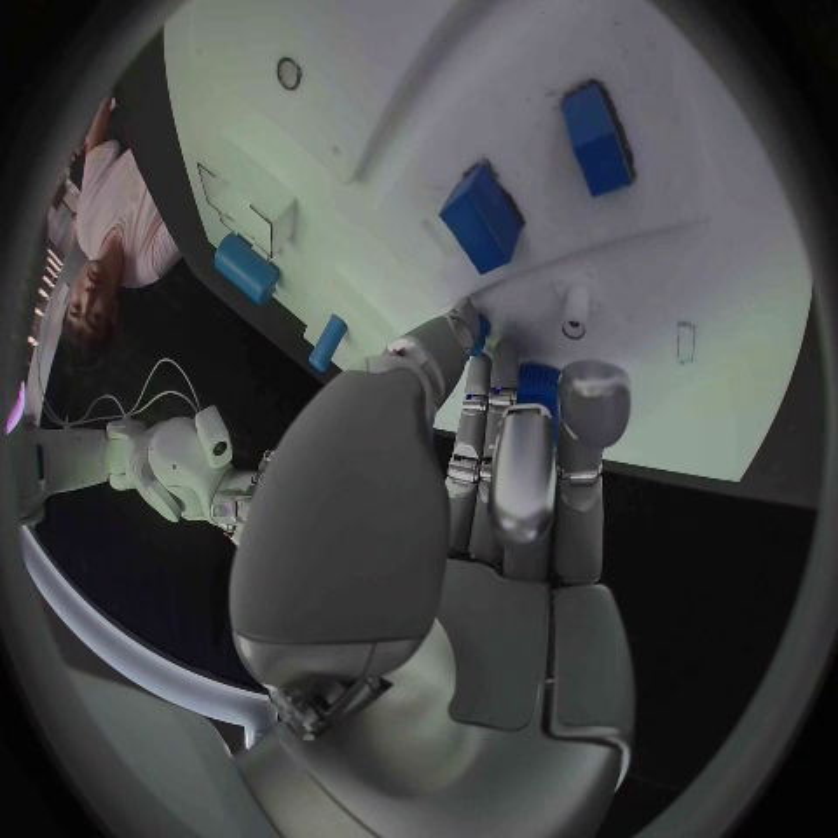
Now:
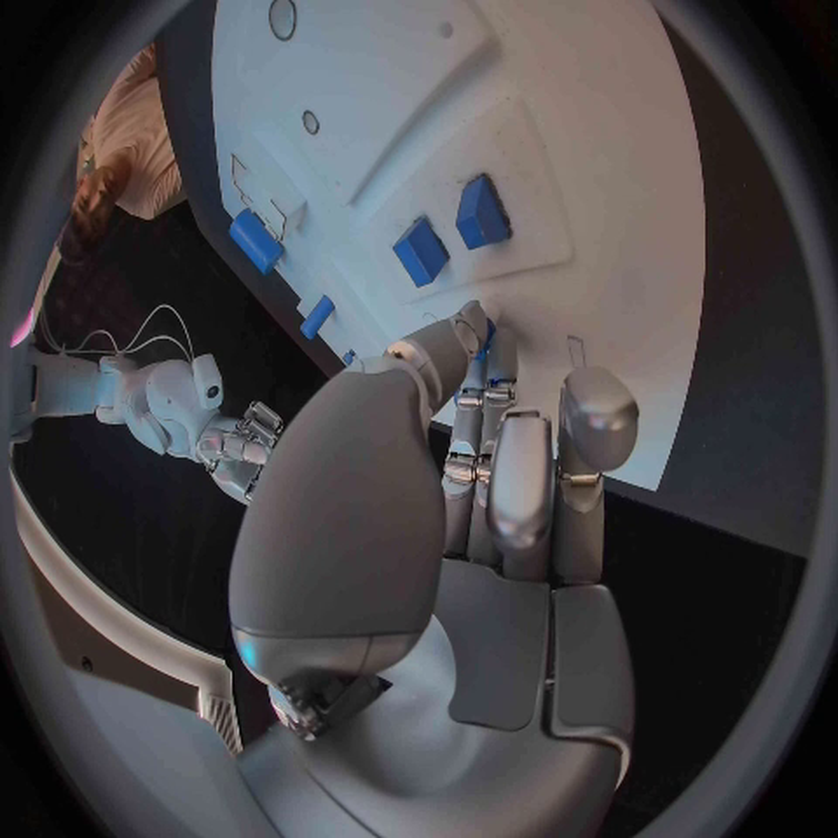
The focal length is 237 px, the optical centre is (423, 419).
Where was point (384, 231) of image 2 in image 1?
[413, 204]
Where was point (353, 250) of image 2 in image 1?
[365, 247]
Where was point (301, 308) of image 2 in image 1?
[308, 335]
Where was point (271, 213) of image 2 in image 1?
[255, 226]
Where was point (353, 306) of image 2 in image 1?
[370, 322]
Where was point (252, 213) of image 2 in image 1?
[236, 236]
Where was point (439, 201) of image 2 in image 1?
[511, 131]
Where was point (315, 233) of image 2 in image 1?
[312, 238]
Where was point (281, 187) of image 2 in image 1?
[261, 186]
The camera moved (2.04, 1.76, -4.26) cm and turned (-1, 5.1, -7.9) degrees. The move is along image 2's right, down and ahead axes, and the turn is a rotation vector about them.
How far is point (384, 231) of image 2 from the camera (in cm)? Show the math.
Match in image 1: (413, 204)
Lens distortion: too large to triangulate
Depth by eye: about 11.6 cm
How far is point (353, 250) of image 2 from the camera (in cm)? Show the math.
Match in image 1: (365, 247)
Lens distortion: too large to triangulate
Depth by eye: about 15.5 cm
